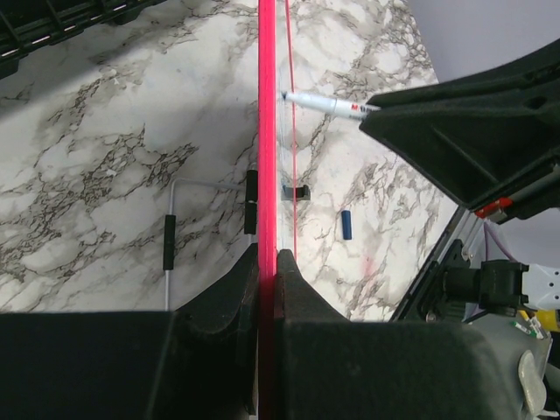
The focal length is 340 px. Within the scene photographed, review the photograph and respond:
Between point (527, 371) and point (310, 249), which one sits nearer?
point (310, 249)

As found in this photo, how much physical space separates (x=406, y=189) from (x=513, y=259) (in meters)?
0.474

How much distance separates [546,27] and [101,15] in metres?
0.697

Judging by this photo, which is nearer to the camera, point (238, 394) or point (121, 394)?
point (121, 394)

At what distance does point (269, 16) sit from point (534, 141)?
14.6 cm

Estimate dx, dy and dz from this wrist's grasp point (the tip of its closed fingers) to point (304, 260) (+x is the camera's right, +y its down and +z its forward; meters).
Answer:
(0.034, 0.041, 0.294)

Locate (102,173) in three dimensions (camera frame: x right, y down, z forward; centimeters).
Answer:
(-16.1, -3.6, 30.5)

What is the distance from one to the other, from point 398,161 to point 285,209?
0.268 meters

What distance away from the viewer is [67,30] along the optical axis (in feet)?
0.672

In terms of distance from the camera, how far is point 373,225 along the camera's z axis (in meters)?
0.536

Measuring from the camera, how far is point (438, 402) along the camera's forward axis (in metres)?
0.029

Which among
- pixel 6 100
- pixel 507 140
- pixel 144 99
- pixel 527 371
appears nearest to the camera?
pixel 507 140

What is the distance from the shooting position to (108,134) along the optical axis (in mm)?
310

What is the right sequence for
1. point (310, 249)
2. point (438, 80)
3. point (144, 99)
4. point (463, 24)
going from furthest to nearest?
point (438, 80) → point (463, 24) → point (310, 249) → point (144, 99)

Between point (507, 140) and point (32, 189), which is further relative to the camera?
point (32, 189)

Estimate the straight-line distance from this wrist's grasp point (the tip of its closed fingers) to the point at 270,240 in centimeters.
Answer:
3.6

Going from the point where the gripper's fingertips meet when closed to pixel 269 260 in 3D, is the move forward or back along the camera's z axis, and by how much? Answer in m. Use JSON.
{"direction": "back", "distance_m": 0.037}

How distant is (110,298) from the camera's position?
302 mm

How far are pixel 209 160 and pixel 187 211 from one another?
6.1 cm

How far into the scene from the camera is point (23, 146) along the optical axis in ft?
0.888

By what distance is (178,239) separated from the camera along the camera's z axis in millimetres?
343

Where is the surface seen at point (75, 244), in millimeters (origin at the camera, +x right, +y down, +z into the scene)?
(-175, 26, 288)

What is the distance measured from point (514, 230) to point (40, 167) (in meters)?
0.948

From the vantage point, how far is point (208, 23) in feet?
1.256

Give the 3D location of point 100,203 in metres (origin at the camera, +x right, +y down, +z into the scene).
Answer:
(-0.162, -0.010, 0.302)

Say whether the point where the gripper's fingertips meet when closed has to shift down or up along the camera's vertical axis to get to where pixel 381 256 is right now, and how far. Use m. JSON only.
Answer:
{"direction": "down", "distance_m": 0.049}

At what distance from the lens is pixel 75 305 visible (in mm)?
285
